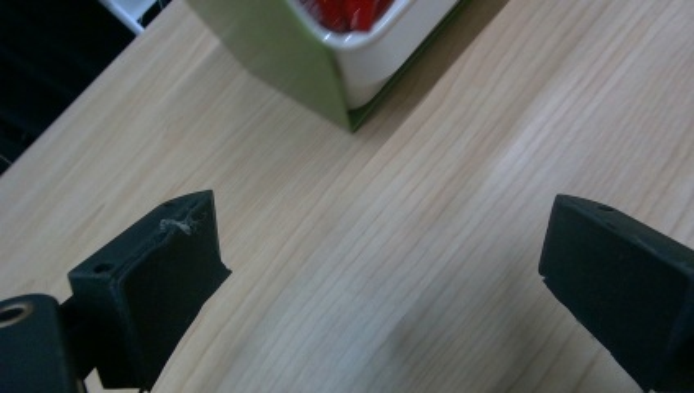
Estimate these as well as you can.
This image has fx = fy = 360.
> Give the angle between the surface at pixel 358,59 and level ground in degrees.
Roughly 76°.
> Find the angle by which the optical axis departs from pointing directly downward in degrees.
Roughly 37°.
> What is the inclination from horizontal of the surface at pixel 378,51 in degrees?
Roughly 75°.
